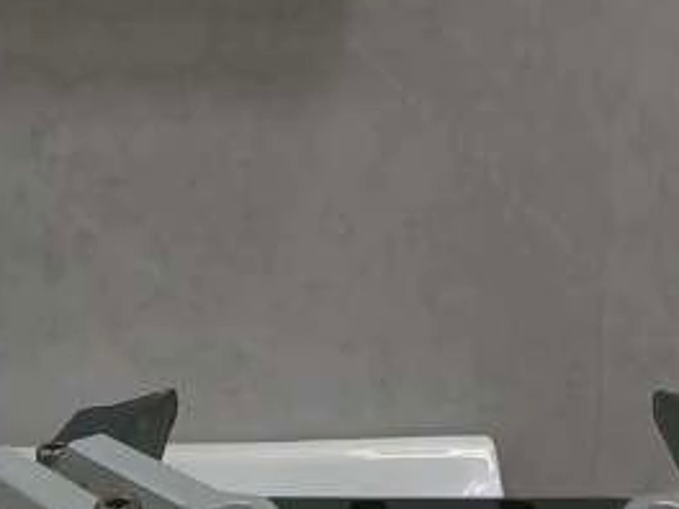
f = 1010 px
**What's the z-distance of the spot at pixel (641, 104) from the camera? No need to be exact. Spell it out.**
six hundred fifty-eight millimetres

**Tell me the distance from the camera to the spot at pixel (34, 106). No need to be exact. Spell it out.**
six hundred thirty-five millimetres

**Depth of the spot at pixel (299, 109) from the viewer? No need to be exact. Spell it out.**
six hundred forty-six millimetres

**Determine whether the spot at pixel (554, 325) is positioned at a distance of less than 1000 millimetres from the camera. Write 1 for yes and 0 for no.**
1

**Could you check if the spot at pixel (50, 178) is closer to the camera than 300 millimetres? Write 1 for yes and 0 for no.**
0

